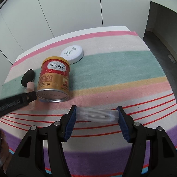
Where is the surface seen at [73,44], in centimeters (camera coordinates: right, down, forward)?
(-4.8, -13.0, 22.2)

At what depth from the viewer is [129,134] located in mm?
61

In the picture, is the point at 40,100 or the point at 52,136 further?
the point at 40,100

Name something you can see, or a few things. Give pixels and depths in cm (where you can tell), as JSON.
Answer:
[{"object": "white round compact", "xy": [72, 52], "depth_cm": 18.1}, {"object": "bottle", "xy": [30, 85], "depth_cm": 16.0}, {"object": "clear flat plastic case", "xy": [97, 113]}, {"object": "striped cloth", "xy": [123, 68], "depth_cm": 15.5}]

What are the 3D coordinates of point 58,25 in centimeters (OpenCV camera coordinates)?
(-27.6, -54.9, 54.5)

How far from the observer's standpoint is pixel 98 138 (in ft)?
0.361

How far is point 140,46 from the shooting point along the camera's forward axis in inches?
6.92

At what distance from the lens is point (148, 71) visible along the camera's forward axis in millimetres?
141

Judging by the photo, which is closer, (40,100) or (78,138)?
(78,138)

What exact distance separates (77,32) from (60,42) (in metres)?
0.073

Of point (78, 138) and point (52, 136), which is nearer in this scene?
point (52, 136)

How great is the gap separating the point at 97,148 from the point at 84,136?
1.11 inches

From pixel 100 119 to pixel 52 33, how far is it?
0.839 metres

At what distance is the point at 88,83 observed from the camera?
153 millimetres

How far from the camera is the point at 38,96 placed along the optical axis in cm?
12.2

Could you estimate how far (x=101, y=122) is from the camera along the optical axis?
4.25 inches

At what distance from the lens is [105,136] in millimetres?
109

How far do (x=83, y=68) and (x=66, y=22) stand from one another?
0.658 meters
